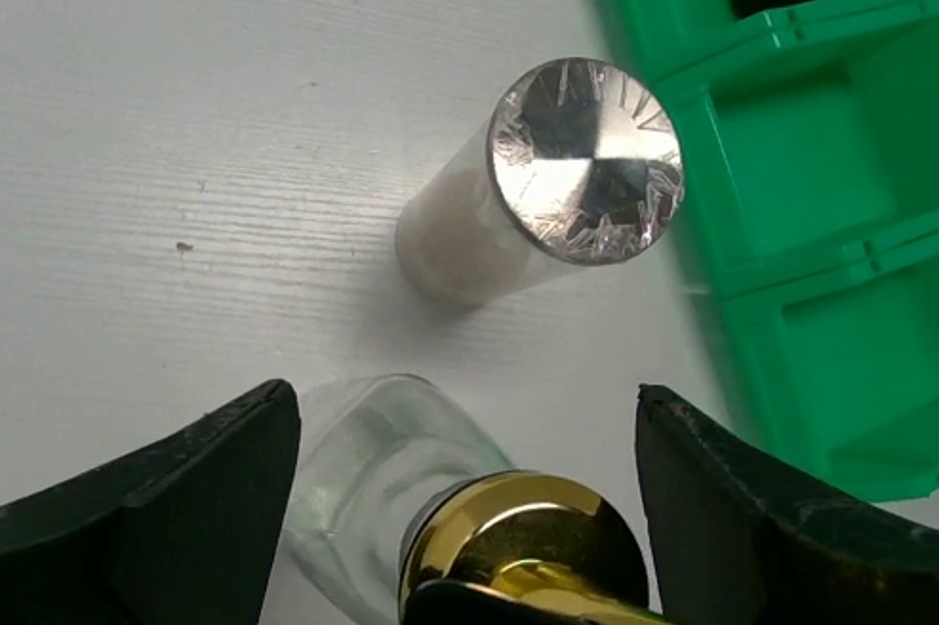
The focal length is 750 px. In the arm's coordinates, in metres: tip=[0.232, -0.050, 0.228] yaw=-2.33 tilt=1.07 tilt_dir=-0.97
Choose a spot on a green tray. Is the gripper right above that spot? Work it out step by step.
Green tray: at (882, 374)
Where the gripper would land: (316, 415)
Offset right in the picture ≈ 0.346 m
Offset up in the picture ≈ 0.026 m
Picture right, in the arm's axes = (cos(yaw), sin(yaw)) = (cos(-2.33), sin(-2.33)) = (-0.688, -0.725)
Picture up, in the arm's axes = (-sin(yaw), cos(yaw)) = (0.725, -0.688)
Move = offset right × picture right + offset up × picture up = 0.346 × (-0.688, -0.725) + 0.026 × (0.725, -0.688) = (-0.219, -0.269) m
Target = tip + move = (0.232, -0.050) + (-0.219, -0.269) = (0.013, -0.319) m
Distance to move = √((-0.219)² + (-0.269)²) = 0.347 m
Lined up (within 0.02 m)? 0.347 ≥ 0.02, so no
